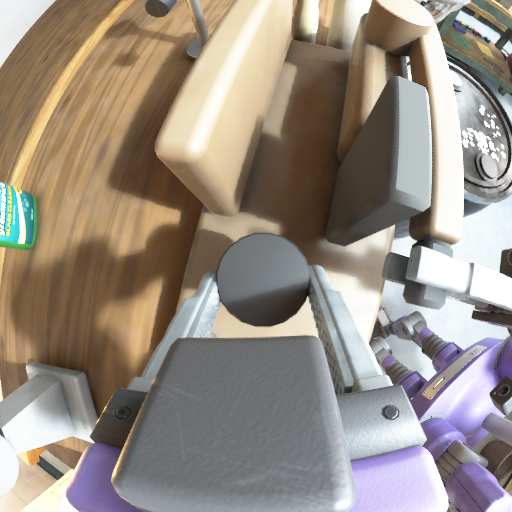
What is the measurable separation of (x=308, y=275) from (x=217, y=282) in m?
0.053

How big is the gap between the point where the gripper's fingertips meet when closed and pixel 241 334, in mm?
93

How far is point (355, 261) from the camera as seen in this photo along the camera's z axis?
234 millimetres

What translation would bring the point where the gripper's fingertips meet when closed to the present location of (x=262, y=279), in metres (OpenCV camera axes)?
(-0.002, -0.002, -0.022)

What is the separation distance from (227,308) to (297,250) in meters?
0.053

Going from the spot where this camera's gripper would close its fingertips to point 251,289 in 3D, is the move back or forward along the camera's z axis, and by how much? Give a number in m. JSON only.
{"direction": "back", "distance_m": 0.022}

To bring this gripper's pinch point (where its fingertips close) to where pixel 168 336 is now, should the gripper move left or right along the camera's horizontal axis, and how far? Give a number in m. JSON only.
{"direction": "left", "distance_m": 0.043}

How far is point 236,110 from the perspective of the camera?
0.144 metres

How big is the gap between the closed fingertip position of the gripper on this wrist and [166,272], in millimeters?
178

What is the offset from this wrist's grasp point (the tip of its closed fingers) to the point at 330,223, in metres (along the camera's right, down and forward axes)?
(0.061, -0.044, 0.051)

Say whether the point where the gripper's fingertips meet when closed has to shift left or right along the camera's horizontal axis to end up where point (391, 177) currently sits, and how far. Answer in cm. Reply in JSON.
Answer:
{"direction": "right", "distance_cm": 5.3}

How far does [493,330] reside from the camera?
122.7 centimetres

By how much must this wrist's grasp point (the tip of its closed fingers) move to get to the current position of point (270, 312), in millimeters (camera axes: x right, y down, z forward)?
(3, 17, -24)

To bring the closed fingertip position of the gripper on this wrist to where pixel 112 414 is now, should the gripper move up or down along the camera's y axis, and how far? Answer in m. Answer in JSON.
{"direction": "down", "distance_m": 0.026}

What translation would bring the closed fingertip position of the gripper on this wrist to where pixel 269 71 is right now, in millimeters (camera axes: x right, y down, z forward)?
(7, -189, 29)

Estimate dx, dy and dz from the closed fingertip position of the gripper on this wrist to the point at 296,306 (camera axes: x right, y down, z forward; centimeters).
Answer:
(1.8, 1.4, -2.4)

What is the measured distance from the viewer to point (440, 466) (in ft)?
0.992

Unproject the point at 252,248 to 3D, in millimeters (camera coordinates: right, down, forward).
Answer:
(-2, -4, 148)

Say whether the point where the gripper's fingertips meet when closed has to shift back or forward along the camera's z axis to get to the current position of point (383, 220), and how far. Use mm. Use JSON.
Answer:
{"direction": "back", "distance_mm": 42}

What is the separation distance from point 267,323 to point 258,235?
0.051 meters
